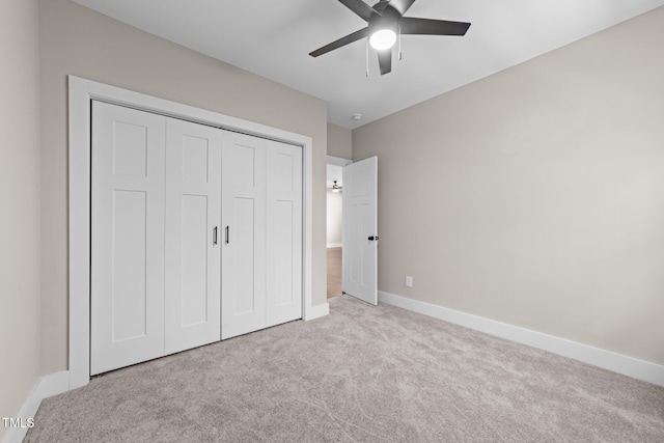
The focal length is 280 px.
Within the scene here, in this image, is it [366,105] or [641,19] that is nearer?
[641,19]

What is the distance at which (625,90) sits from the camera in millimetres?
2117

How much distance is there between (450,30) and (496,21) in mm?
768

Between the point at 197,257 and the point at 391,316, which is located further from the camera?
the point at 391,316

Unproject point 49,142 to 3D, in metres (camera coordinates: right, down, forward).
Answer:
(-1.87, -0.52, 1.82)

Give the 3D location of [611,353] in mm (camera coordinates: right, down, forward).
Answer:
(2186, 1030, 2158)

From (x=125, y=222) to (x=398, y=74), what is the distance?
2829 millimetres

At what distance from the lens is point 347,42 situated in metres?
1.81

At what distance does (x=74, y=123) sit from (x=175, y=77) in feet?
2.80

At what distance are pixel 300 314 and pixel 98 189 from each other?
2.23 m

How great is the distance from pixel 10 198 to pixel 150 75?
1.40 m

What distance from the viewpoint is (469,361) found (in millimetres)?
2266

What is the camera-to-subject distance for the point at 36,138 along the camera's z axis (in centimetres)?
174

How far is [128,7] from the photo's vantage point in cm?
196

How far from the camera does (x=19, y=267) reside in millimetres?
1436

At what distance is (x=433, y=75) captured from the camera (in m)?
2.86

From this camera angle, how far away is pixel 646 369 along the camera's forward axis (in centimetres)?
201

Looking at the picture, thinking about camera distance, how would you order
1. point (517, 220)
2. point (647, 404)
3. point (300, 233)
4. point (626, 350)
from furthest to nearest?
point (300, 233), point (517, 220), point (626, 350), point (647, 404)

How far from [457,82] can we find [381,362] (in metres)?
2.93

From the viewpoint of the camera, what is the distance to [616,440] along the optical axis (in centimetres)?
145

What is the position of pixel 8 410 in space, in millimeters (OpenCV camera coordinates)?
(-1520, 888, 1298)

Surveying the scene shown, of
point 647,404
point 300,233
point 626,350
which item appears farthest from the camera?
point 300,233

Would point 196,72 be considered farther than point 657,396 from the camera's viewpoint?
Yes
